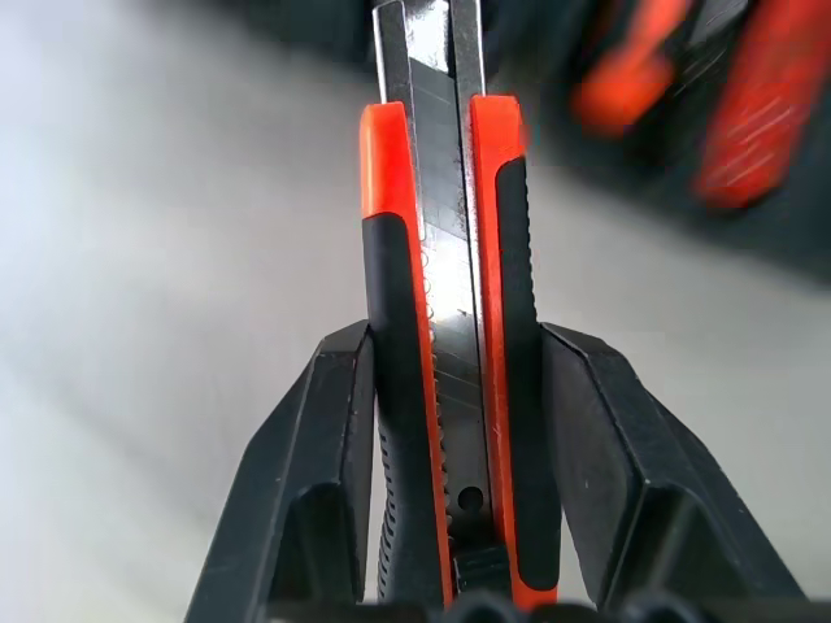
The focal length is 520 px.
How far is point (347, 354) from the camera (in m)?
0.080
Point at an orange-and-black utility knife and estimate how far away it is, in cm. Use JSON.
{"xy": [471, 518], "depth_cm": 9.8}
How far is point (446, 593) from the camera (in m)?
0.093
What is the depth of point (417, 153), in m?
0.097
